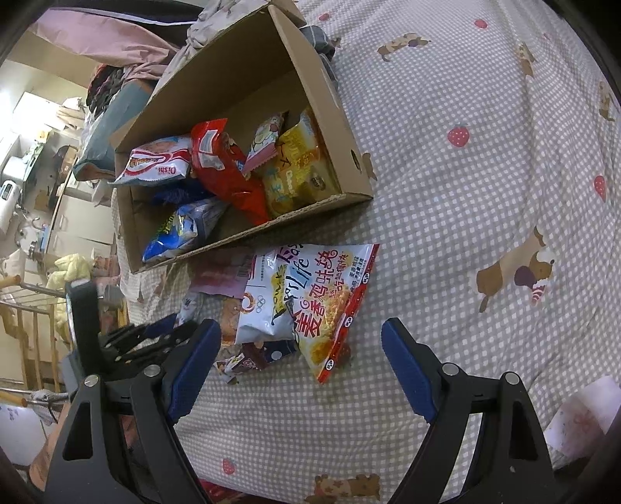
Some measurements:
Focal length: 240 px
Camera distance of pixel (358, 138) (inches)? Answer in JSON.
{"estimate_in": 8.3}
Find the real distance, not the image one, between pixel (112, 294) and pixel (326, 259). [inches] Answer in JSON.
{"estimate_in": 68.0}
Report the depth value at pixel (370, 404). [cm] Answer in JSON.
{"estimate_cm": 15.9}
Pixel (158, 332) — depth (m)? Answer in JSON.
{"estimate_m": 0.241}
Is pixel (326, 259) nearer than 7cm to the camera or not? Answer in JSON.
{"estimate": false}
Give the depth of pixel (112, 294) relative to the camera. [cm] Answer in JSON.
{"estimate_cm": 126.1}
